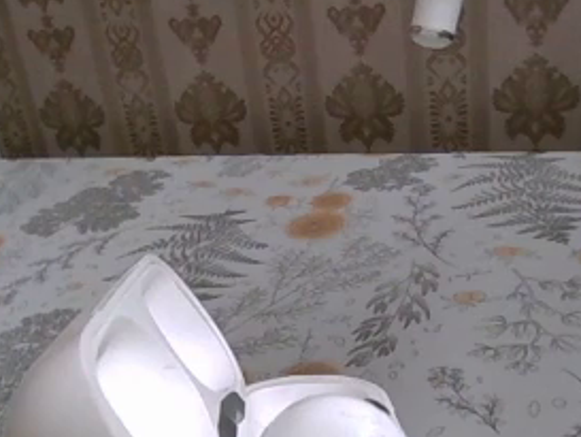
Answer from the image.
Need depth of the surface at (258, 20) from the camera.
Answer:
709 millimetres
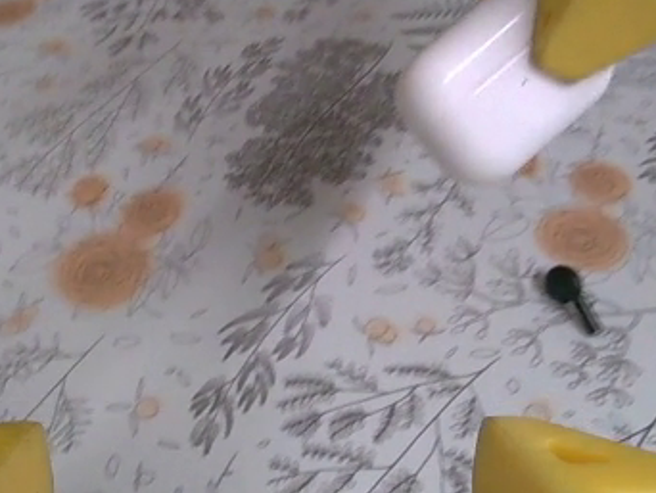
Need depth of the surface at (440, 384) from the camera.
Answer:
304 millimetres
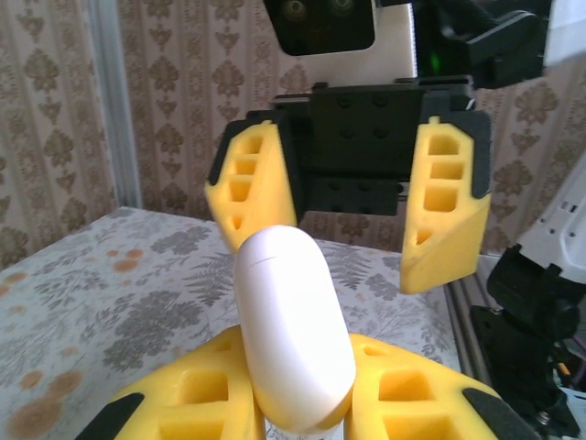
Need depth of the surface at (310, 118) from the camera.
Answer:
180 millimetres
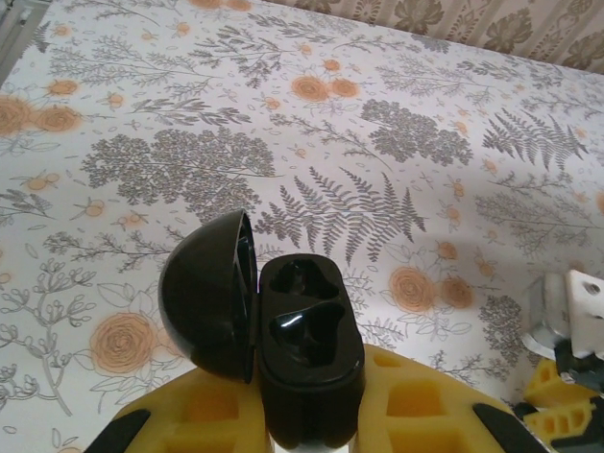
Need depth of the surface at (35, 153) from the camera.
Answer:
296 millimetres
